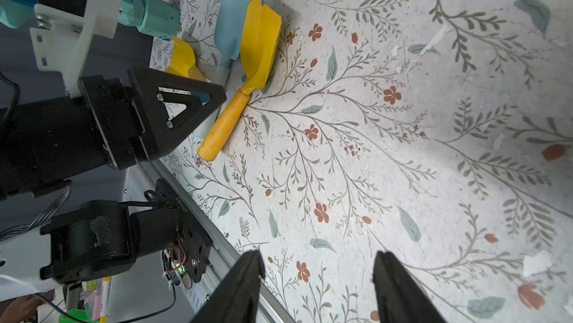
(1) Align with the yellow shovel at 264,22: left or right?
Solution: left
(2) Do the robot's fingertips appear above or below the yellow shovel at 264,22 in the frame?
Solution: below
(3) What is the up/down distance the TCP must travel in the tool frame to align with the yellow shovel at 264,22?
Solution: up by 6.3 centimeters
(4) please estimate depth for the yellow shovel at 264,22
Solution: about 26.6 centimeters
